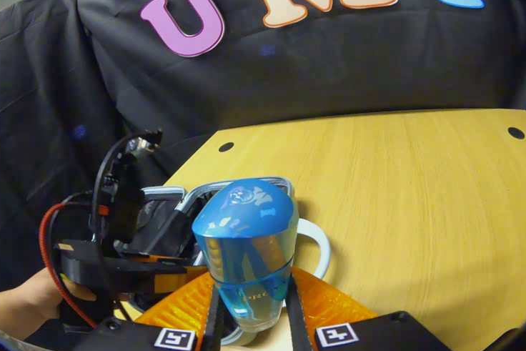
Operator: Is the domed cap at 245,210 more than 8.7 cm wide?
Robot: Nope
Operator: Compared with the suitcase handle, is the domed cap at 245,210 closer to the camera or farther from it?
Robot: Closer
